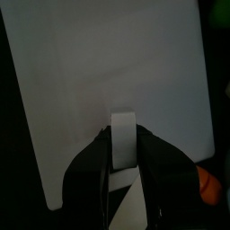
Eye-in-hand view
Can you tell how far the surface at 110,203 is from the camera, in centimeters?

23.6 cm, roughly.

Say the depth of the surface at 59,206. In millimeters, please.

The depth is 218 mm.

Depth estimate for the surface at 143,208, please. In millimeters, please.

That's 243 mm.

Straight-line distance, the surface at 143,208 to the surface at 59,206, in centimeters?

It comes to 13.8 cm.

